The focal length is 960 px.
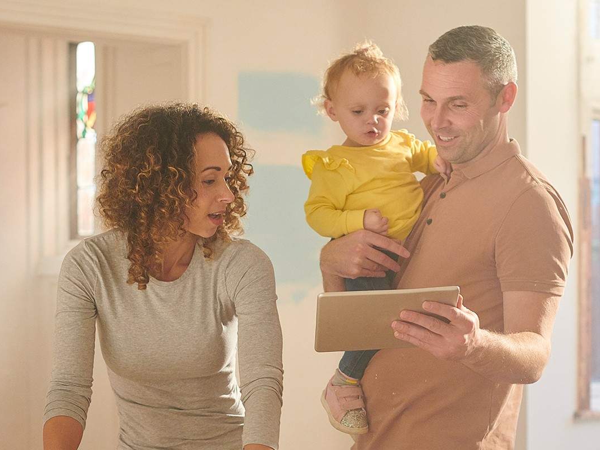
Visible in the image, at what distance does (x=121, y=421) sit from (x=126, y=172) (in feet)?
1.74

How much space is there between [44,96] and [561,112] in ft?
9.98

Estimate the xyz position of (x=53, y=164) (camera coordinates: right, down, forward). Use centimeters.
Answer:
(-141, -35, 561)

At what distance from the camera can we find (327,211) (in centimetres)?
222

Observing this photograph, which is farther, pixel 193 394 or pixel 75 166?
pixel 75 166

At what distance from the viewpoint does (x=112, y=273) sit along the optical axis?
1974 mm

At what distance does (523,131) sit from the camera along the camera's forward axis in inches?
148

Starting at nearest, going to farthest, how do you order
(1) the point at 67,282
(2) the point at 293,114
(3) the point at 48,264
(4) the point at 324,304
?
(4) the point at 324,304 < (1) the point at 67,282 < (2) the point at 293,114 < (3) the point at 48,264

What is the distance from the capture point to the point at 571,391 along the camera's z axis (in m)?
3.90

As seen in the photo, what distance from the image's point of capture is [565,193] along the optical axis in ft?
12.9

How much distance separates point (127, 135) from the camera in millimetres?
1974

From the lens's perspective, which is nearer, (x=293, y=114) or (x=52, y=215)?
(x=293, y=114)

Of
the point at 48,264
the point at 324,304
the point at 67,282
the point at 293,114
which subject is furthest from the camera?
the point at 48,264

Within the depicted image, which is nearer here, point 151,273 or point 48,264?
point 151,273

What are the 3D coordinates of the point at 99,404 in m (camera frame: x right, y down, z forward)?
(-1.11, 0.99, 5.40)

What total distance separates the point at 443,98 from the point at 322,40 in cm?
260

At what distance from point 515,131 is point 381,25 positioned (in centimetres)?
94

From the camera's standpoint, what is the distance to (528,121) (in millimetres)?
3763

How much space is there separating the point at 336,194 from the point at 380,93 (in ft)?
0.84

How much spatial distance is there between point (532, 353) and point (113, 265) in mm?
852

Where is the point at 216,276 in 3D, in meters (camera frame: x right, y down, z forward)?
(-0.17, 0.10, 1.95)

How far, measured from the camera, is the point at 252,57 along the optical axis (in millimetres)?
4170

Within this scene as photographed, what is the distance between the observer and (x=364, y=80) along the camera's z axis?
7.26 feet
